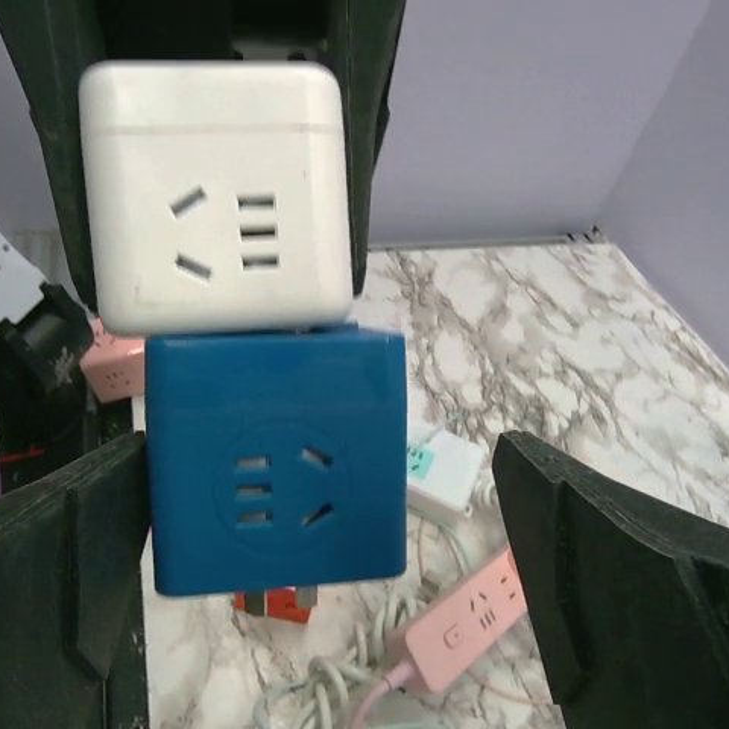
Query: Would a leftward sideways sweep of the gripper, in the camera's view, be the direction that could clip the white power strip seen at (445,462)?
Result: no
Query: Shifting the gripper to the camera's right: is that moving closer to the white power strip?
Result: yes
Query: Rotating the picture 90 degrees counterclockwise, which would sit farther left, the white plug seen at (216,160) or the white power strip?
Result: the white plug
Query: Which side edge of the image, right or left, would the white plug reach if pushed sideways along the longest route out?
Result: right
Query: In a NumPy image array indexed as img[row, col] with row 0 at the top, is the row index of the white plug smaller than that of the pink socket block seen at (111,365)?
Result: yes
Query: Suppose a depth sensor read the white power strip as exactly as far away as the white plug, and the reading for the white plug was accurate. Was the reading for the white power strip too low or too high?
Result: too low
